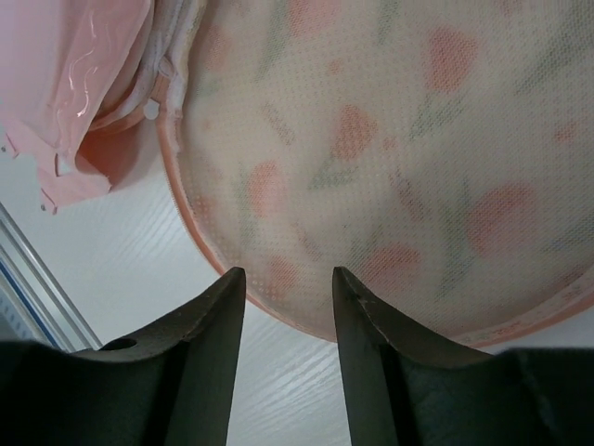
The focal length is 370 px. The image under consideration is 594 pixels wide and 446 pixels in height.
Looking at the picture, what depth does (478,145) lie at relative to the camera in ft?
0.41

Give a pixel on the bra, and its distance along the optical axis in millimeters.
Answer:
(83,75), 162 millimeters

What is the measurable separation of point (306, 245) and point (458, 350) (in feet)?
0.35

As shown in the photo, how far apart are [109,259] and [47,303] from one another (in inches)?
5.11

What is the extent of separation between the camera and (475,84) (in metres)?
0.12

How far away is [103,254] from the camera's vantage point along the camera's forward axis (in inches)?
10.45

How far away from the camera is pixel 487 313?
14.1 cm

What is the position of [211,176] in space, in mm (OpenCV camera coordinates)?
(-45, -26, 190)

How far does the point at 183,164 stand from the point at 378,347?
0.15 m

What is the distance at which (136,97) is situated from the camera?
0.577ft

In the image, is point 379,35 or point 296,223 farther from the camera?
point 296,223

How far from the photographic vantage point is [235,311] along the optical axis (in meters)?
0.12

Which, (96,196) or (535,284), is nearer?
(535,284)

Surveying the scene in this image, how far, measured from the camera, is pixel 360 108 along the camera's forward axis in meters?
0.14

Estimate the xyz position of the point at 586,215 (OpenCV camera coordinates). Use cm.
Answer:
(9.4, -0.4, 11.7)

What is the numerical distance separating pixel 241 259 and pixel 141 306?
113 millimetres

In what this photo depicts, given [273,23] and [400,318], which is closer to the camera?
[400,318]

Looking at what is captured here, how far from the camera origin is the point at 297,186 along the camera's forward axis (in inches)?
6.58

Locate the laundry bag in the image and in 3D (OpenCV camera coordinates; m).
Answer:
[390,139], at (0.036, -0.033, 0.141)
